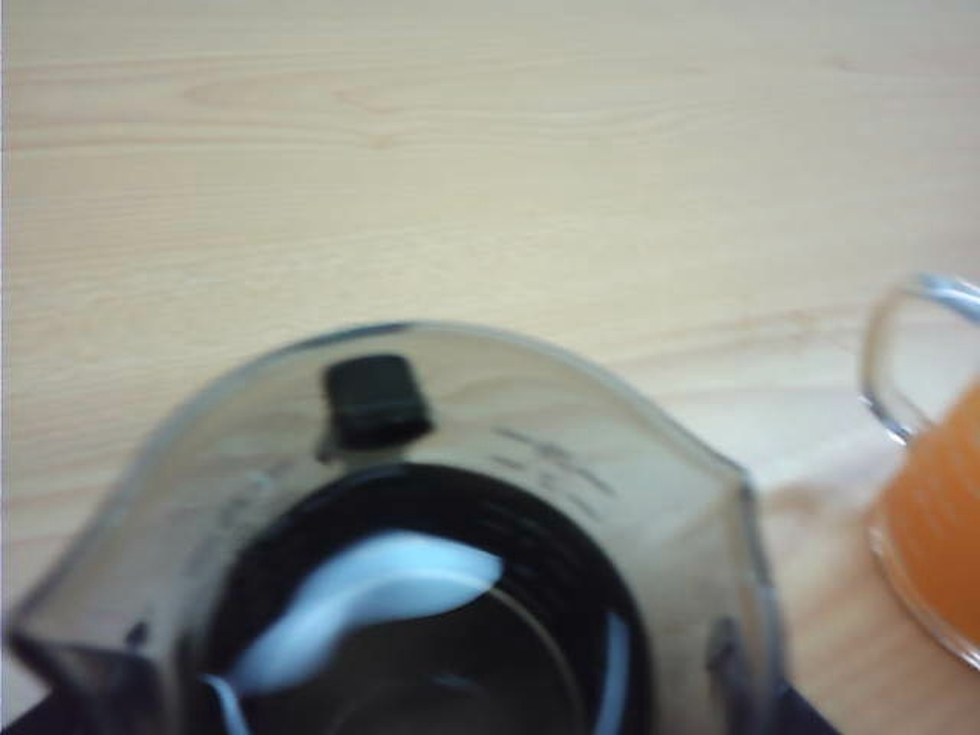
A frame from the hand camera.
the cup near x=924, y=524 forward distance from tips along the approach axis: 4 centimetres
sideways offset of the cup near x=924, y=524 from fingertips: right: 9 centimetres
